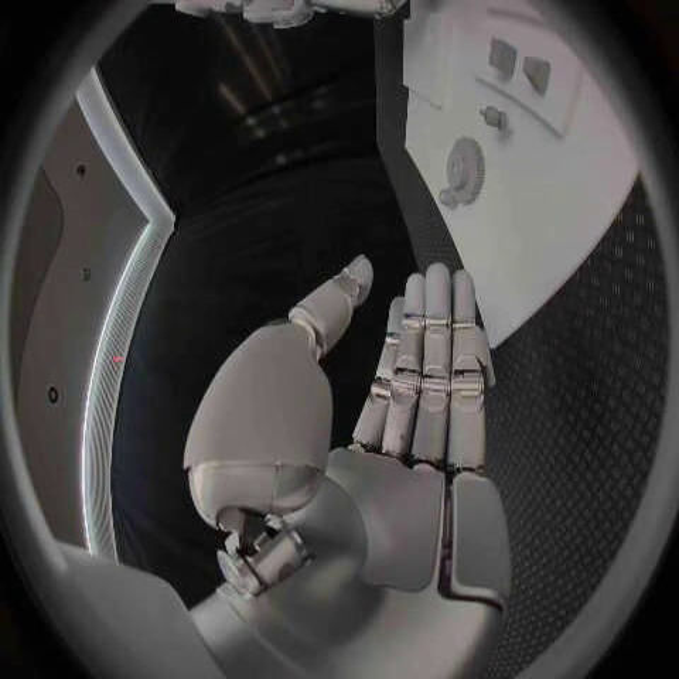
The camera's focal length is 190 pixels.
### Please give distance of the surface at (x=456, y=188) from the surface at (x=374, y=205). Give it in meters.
1.083

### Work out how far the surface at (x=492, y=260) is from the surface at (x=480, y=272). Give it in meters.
0.027

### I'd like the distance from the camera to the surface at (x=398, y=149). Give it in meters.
0.405

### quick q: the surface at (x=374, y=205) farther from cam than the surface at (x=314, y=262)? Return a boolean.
True

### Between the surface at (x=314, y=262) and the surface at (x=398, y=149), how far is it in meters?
0.624

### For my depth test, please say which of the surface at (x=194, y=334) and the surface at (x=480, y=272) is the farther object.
surface at (x=194, y=334)

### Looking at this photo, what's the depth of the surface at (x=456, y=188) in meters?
0.173

